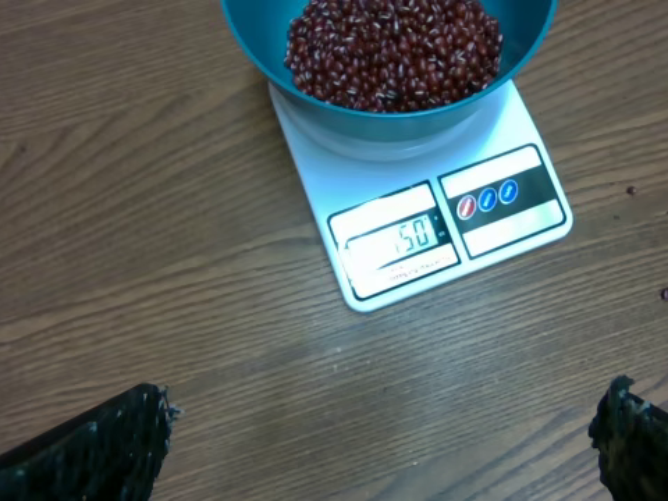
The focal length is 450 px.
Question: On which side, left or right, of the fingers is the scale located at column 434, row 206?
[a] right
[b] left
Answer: [a] right

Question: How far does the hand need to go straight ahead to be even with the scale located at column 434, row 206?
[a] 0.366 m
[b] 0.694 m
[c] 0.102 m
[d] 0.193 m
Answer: [d] 0.193 m

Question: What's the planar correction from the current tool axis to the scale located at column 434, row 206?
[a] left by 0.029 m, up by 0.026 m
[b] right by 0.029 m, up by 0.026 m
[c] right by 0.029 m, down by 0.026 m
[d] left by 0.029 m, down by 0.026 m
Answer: [c] right by 0.029 m, down by 0.026 m

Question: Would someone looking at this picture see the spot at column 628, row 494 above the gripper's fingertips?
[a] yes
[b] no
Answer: [b] no

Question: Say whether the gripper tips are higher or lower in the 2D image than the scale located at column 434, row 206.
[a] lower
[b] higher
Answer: [a] lower

